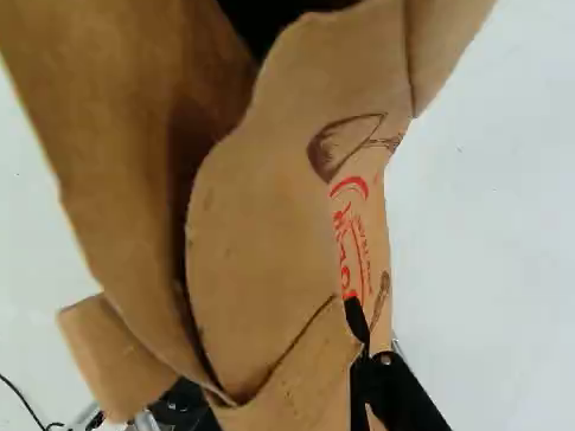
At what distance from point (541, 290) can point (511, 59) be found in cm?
66.0

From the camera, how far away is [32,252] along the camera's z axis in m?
0.923

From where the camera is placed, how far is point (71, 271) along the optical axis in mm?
922

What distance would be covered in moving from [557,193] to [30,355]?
1.684 m

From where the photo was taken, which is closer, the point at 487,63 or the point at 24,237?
the point at 487,63

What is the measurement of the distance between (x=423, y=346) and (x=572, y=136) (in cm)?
72.8

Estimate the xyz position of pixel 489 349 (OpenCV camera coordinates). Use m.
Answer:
(0.643, 0.431, 0.800)

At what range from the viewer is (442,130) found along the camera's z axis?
0.728 m

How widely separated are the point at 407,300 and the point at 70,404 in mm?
1162

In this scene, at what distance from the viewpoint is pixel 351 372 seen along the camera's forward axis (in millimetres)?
113

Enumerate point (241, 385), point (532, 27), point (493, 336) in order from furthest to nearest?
1. point (493, 336)
2. point (532, 27)
3. point (241, 385)

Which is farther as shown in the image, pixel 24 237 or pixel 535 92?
pixel 24 237

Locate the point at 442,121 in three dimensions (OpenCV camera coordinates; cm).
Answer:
(40.7, -24.8, 72.5)

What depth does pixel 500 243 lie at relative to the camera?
747 mm

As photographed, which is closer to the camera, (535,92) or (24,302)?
(535,92)

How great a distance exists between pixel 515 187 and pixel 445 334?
0.481m

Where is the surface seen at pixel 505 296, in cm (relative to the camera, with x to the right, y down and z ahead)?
(66.1, 24.5, 76.8)

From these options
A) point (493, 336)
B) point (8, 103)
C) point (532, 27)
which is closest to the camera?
point (532, 27)

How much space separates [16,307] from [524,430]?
1746 millimetres

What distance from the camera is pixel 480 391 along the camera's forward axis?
82.5 cm

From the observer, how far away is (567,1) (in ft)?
2.150

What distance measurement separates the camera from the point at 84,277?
3.012 feet

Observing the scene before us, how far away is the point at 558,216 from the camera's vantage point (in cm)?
71.9
